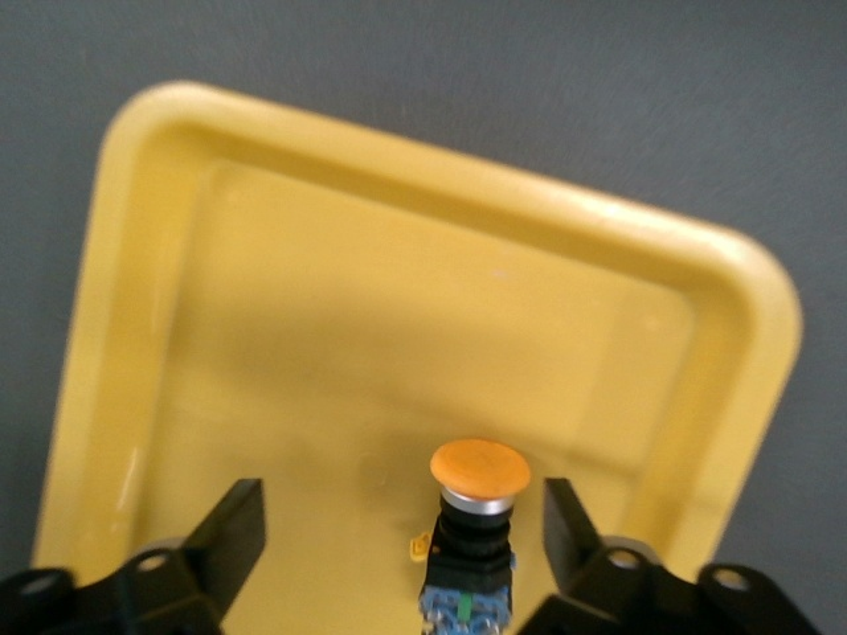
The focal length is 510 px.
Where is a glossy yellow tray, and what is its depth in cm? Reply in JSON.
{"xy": [319, 298], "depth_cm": 22.2}
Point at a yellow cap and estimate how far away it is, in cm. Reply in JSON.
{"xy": [478, 468], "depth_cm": 19.4}
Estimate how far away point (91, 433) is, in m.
0.22
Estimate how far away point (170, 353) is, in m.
0.23
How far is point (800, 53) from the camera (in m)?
0.18
